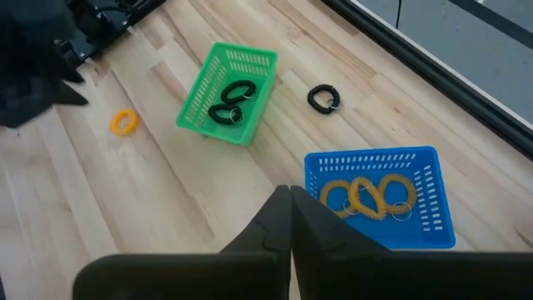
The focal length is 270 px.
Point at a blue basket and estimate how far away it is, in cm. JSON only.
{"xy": [425, 232], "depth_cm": 32.8}
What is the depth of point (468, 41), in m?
1.295
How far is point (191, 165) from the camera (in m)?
0.436
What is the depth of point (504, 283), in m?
0.036
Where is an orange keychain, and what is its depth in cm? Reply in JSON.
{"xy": [127, 113], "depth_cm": 49.5}
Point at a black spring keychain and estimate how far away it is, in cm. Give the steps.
Position in the image: (325, 87)
Opposite edges: (315, 109), (335, 88)
Span in pixels = √((335 − 315)² + (109 − 88)²) = 29 px
Physical span ≈ 4.7 cm
Distance = focal length × physical span ÷ span in pixels = 270 × 4.7 ÷ 29 = 43.8 cm
